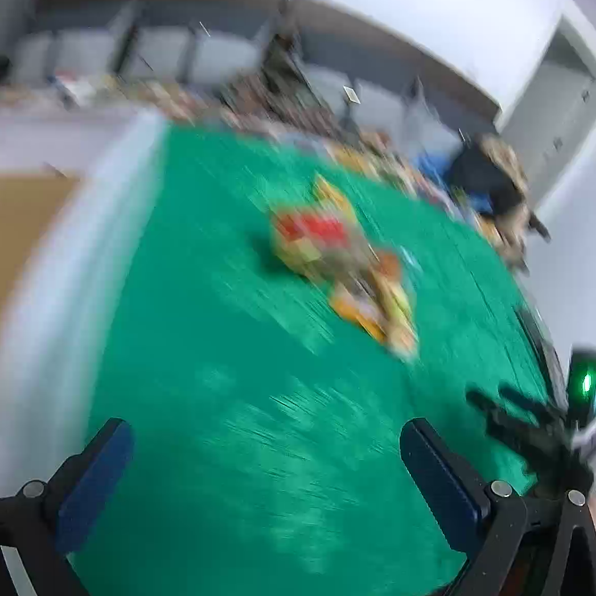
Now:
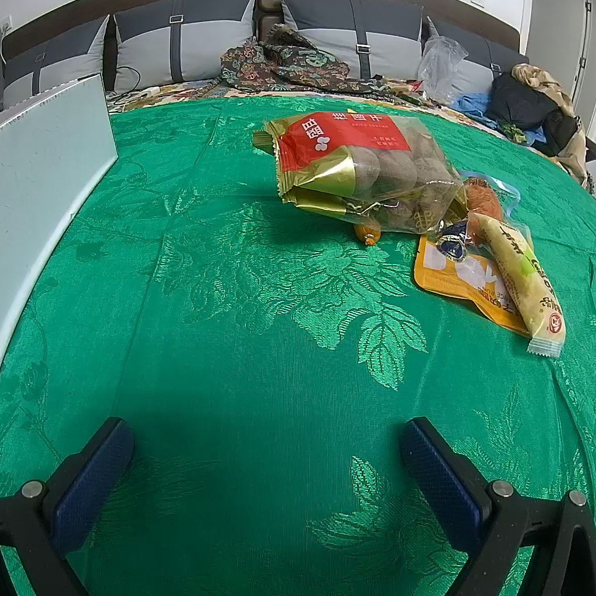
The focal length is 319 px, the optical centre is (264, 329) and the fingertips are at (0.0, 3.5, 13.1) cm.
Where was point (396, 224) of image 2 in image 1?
[328, 275]
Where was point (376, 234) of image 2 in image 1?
[316, 279]
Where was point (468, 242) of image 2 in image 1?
[368, 291]
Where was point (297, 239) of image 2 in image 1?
[273, 271]
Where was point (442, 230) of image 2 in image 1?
[354, 283]
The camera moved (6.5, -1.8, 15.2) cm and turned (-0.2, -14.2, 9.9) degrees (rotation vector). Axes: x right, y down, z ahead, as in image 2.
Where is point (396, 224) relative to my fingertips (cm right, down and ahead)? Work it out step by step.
Same point in image 1: (328, 275)
Lens distortion: too large to triangulate
Depth ~ 16.1 cm
Right of the camera ~ 7.4 cm
Down from the camera ~ -5.9 cm
Offset = (right, down, depth) - fingertips = (7.4, -5.9, 16.1) - (0.0, 3.5, 13.1) = (7.4, -9.4, 3.0) cm
If I closed now, would that point be between the fingertips? no
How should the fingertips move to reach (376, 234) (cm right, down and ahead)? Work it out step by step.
Same point in image 1: (316, 279)
Lens distortion: too large to triangulate
Depth ~ 17.0 cm
Right of the camera ~ 6.4 cm
Down from the camera ~ -5.5 cm
Offset = (right, down, depth) - fingertips = (6.4, -5.5, 17.0) - (0.0, 3.5, 13.1) = (6.4, -9.0, 3.9) cm
If I closed now, would that point be between the fingertips? no
